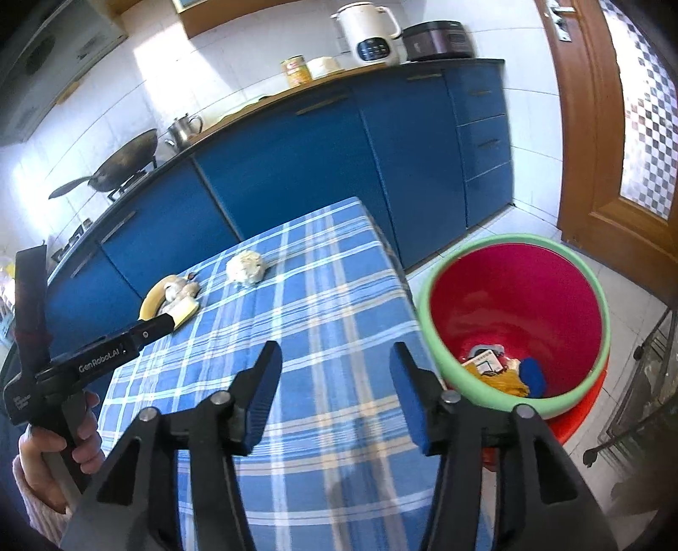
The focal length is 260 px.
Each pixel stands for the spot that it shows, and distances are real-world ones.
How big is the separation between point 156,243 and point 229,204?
0.241 meters

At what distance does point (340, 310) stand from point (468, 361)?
0.300m

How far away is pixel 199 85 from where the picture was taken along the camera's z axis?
0.755m

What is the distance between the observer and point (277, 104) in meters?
0.544

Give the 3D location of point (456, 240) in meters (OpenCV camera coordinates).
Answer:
(0.541, -0.184, 1.090)

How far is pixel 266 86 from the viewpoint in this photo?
0.877 metres

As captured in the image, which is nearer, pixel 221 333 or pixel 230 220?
pixel 221 333

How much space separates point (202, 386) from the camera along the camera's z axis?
266 mm

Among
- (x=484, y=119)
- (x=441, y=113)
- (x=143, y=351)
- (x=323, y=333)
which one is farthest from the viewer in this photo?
(x=484, y=119)

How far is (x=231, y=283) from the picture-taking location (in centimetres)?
41.2

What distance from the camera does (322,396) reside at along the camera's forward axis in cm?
21.6

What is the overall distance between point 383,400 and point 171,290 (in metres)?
0.440

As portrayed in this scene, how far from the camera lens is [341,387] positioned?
0.711ft

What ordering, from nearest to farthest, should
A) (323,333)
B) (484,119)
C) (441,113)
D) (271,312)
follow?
1. (323,333)
2. (271,312)
3. (441,113)
4. (484,119)

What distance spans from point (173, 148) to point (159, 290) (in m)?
0.734

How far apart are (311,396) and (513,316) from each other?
0.351 meters

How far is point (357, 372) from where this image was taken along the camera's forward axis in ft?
0.732

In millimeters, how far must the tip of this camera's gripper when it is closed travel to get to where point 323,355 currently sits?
127

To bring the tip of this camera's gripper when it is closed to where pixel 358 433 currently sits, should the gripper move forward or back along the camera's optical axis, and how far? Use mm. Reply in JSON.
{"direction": "forward", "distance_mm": 50}

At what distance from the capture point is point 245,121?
1.766 feet

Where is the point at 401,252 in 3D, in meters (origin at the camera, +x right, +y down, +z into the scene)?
(0.247, -0.108, 0.975)

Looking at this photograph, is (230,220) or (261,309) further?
(230,220)

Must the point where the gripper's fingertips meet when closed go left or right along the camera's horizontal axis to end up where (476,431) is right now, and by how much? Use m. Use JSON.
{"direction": "right", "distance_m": 0.039}

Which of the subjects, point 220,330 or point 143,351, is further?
point 143,351

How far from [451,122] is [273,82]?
769 millimetres

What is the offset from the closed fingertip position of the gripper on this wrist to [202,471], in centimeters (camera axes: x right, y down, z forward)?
(-3.5, 1.1, -8.4)

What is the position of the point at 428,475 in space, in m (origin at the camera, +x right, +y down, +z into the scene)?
(0.064, 0.137, 0.136)
